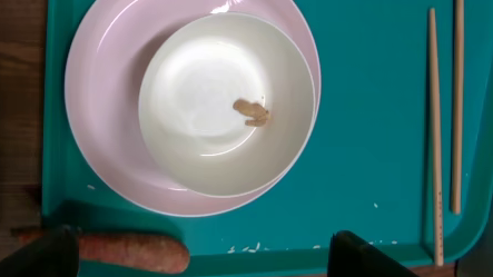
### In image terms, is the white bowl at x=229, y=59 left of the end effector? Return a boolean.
false

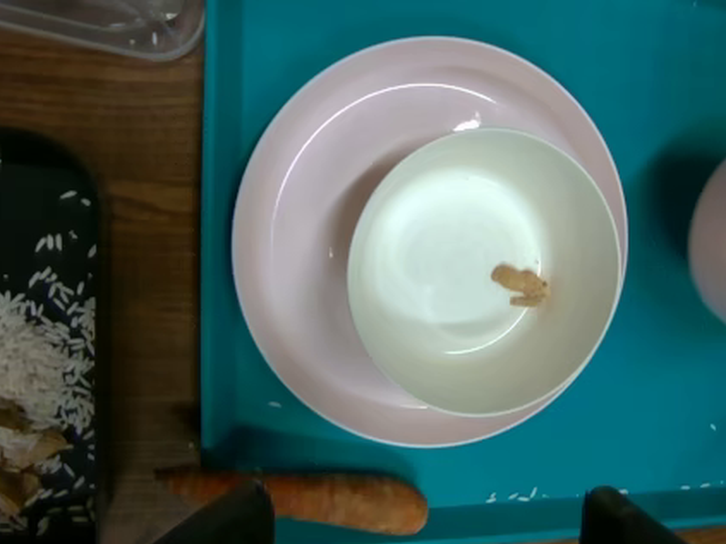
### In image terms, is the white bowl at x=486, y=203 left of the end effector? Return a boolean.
false

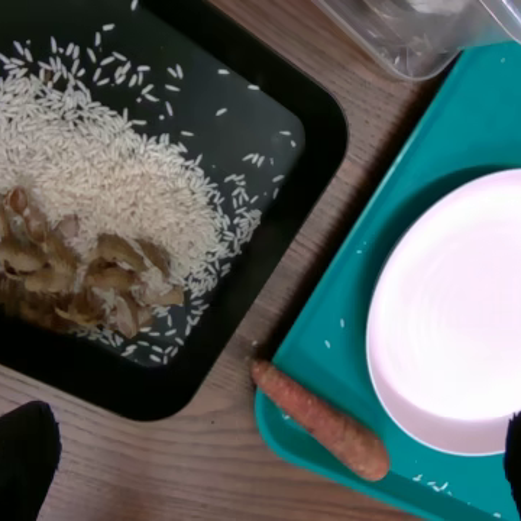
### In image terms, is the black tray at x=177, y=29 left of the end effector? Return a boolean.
true

